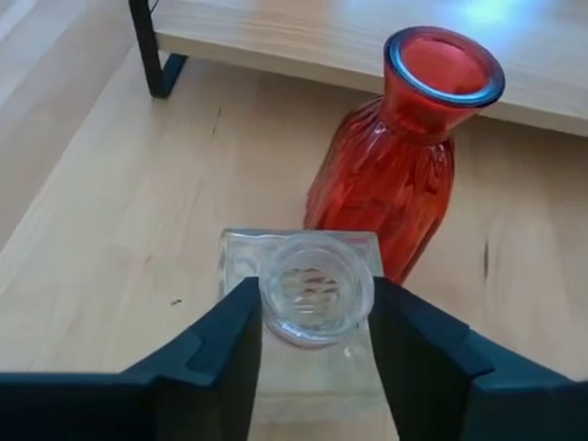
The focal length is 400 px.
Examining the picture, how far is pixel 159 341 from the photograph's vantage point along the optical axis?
17.1 centimetres

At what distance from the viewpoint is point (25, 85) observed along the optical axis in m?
0.234

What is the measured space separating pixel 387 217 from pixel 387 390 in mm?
80

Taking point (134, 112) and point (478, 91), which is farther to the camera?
point (134, 112)

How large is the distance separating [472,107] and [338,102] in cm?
15.4

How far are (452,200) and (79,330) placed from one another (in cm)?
20.7

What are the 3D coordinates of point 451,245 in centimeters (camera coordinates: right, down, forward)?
(8.5, 1.4, 21.9)

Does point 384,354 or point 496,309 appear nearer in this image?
point 384,354

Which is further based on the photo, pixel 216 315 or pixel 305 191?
pixel 305 191

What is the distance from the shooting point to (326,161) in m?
0.182

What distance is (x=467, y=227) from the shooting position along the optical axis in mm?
227

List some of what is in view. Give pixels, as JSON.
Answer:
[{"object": "small clear vase", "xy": [316, 288]}]

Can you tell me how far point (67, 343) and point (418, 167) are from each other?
0.160 m

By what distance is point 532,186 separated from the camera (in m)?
0.249

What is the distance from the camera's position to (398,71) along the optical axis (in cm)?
12.0

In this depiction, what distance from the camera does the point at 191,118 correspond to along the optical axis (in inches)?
9.39

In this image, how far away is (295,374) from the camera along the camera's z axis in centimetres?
11.1

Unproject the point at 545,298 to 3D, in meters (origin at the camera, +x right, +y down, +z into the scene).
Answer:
(0.131, 0.041, 0.210)
